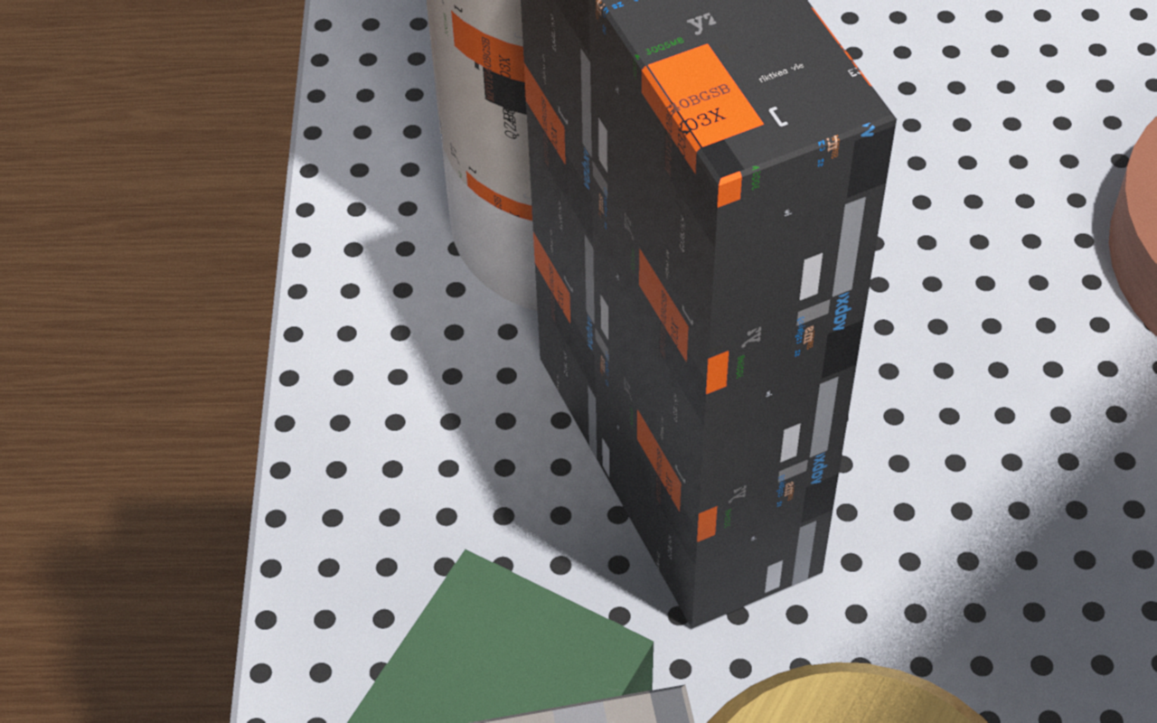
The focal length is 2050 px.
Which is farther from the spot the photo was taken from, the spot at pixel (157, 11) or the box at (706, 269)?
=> The spot at pixel (157, 11) lies farther out.
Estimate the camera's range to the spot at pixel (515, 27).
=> The spot at pixel (515, 27) sits about 48.6 centimeters away.
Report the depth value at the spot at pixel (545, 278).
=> About 52.7 centimeters from the camera.
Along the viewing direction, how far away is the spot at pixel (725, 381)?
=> Maybe 43.2 centimeters.
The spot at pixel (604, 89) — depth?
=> Close to 42.1 centimeters.
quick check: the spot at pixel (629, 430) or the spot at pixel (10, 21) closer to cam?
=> It looks like the spot at pixel (629, 430) is nearer.
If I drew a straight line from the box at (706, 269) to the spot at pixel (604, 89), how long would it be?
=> It comes to 4.7 centimeters.
